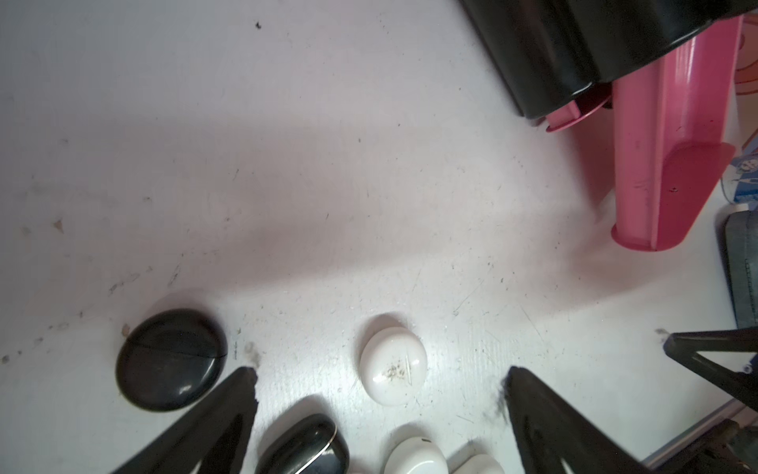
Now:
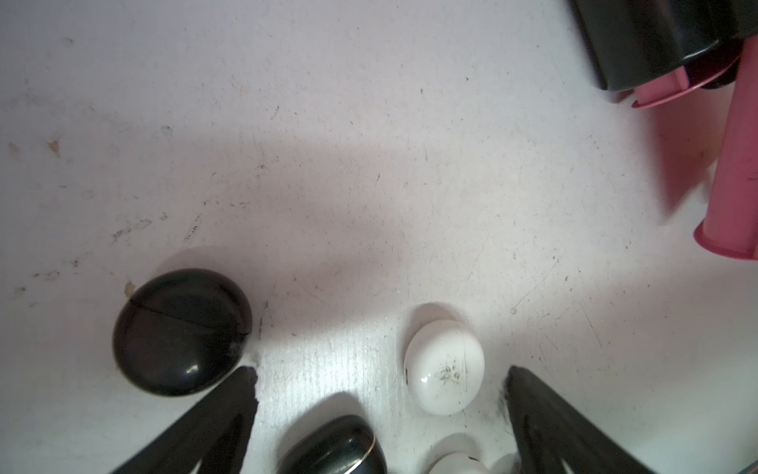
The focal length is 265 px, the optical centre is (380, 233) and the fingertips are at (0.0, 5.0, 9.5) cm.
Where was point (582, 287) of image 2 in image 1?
[517, 286]
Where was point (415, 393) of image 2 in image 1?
[369, 390]
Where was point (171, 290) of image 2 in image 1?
[159, 329]
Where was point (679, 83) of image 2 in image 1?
[572, 114]
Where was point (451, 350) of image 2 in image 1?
[395, 352]
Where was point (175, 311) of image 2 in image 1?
[163, 345]
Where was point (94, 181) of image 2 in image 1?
[92, 248]
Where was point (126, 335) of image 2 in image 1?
[125, 367]
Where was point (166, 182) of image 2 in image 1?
[150, 242]
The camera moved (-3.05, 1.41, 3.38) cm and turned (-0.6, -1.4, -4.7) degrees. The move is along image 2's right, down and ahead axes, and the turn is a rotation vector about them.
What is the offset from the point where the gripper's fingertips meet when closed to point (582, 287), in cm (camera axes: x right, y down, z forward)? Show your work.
In image 1: (517, 286)
Lens distortion: small
Without the rotation = (517, 286) rotated by (0.6, 1.4, 4.7) degrees = (520, 295)
Parallax in x = 520 − 582 = -62 px
Pixels from centre = 520 − 380 = 140 px
Depth = (focal length × move right − pixels from centre × move ahead) / parallax = (265 × (-3.05) − 140 × 3.38) / (-62) = (-808.25 − 473.2) / (-62) = -1281.45 / (-62) = 20.7 cm
Right of the camera ≈ 15.9 cm
Down from the camera ≈ 3.9 cm
From the fingertips = (right, down, depth) − fingertips = (15.9, 3.9, 20.7) − (0.0, 5.0, 9.5) = (15.9, -1.1, 11.2) cm
Is that point where the fingertips would close? no
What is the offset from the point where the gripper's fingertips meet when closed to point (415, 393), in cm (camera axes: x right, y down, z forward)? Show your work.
In image 1: (369, 390)
Lens distortion: small
Without the rotation = (369, 390) rotated by (0.6, 1.4, 4.7) degrees = (363, 385)
Parallax in x = 363 − 415 = -52 px
Pixels from centre = 363 − 380 = -17 px
Depth = (focal length × move right − pixels from centre × move ahead) / parallax = (265 × (-3.05) − (-17) × 3.38) / (-52) = (-808.25 − (-57.46)) / (-52) = -750.79 / (-52) = 14.4 cm
Right of the camera ≈ 1.9 cm
Down from the camera ≈ 8.1 cm
From the fingertips = (right, down, depth) − fingertips = (1.9, 8.1, 14.4) − (0.0, 5.0, 9.5) = (1.9, 3.1, 4.9) cm
Is that point where the fingertips would close? no
